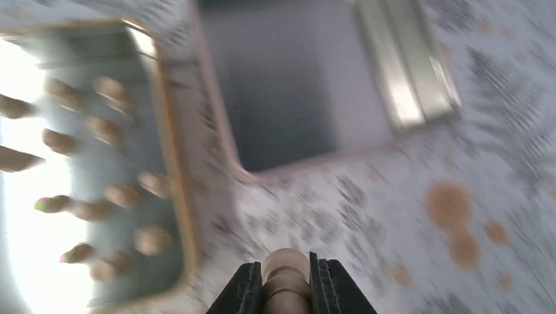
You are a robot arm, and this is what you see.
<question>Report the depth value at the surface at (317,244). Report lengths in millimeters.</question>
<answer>273</answer>
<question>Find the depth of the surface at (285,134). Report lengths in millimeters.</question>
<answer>285</answer>
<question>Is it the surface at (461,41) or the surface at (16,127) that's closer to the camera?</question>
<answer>surface at (16,127)</answer>
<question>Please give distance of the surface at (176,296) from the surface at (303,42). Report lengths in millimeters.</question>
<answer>237</answer>
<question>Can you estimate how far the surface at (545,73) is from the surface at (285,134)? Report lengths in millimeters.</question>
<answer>289</answer>
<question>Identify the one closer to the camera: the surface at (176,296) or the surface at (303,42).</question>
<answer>surface at (176,296)</answer>
